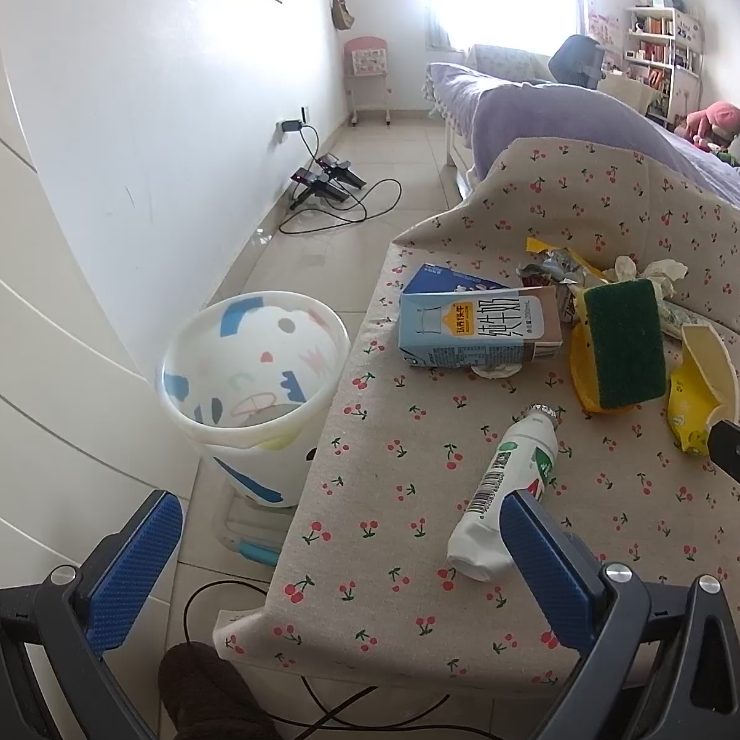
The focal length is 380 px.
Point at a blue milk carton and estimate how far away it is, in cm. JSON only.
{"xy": [478, 333], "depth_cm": 26.6}
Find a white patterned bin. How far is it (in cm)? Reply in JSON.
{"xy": [251, 370], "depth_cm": 49.7}
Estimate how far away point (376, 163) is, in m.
1.73
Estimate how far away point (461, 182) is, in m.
1.43
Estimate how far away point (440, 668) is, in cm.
16.6
